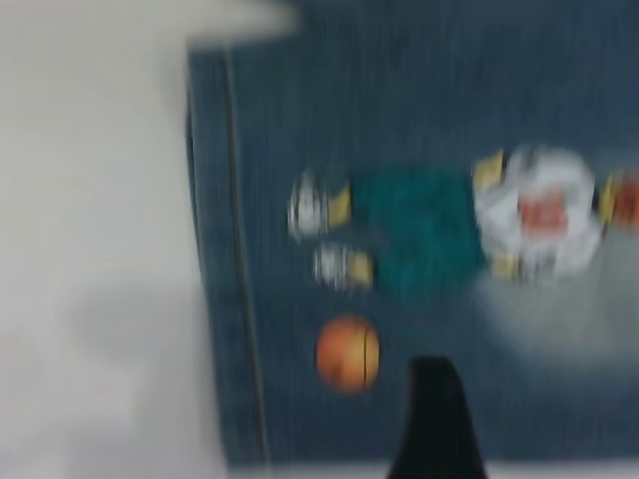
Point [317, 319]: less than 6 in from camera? no
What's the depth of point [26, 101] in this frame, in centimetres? From the viewpoint of this photo, point [26, 101] is 30.9 cm away.
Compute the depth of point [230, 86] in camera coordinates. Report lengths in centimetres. Point [230, 86] appears at a camera distance of 32.0 cm.
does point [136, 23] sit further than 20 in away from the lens no
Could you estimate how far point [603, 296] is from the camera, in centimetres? From the viewpoint of this photo, point [603, 296] is 33.4 cm away.
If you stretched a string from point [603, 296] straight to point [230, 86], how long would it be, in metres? Straight-line distance, point [603, 296] to point [230, 86]: 0.192 m.
